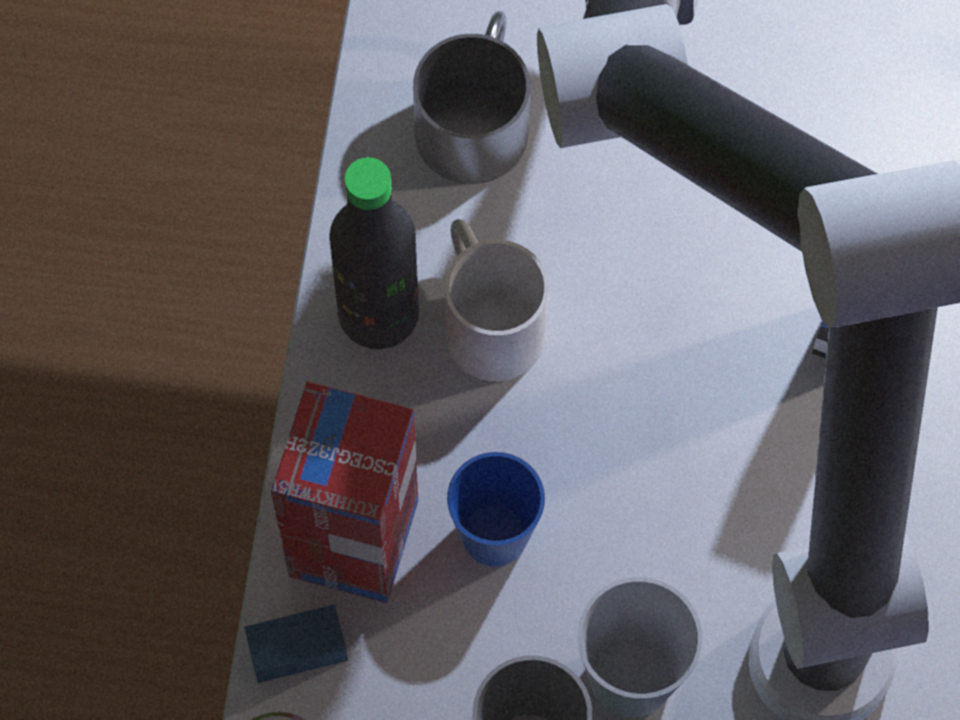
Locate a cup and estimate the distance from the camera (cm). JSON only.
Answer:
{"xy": [495, 506], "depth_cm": 196.2}

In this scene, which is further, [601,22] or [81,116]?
[81,116]

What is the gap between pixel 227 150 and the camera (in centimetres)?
305.9

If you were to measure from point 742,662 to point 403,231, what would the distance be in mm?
386

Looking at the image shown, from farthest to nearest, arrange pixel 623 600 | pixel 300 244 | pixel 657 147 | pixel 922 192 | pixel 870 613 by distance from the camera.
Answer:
pixel 300 244 > pixel 623 600 > pixel 870 613 > pixel 657 147 > pixel 922 192

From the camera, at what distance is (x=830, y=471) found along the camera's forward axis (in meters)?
1.62

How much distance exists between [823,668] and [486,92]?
52.9 cm

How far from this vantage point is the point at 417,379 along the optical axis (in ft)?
6.57

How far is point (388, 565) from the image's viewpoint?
74.02 inches

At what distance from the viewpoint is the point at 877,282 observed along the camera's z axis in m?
1.44

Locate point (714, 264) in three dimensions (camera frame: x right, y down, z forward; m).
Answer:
(0.174, -0.071, 2.036)

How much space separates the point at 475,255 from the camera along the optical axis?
195.3 cm

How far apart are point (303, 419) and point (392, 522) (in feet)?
0.34

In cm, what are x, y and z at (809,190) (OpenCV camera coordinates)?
(17.6, -9.0, 146.3)

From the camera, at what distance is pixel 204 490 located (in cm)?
291.3

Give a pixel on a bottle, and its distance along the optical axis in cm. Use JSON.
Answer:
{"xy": [374, 260], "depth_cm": 187.0}

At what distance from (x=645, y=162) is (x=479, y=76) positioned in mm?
141

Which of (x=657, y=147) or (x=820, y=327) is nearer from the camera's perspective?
(x=657, y=147)

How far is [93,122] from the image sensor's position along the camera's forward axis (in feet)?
10.07
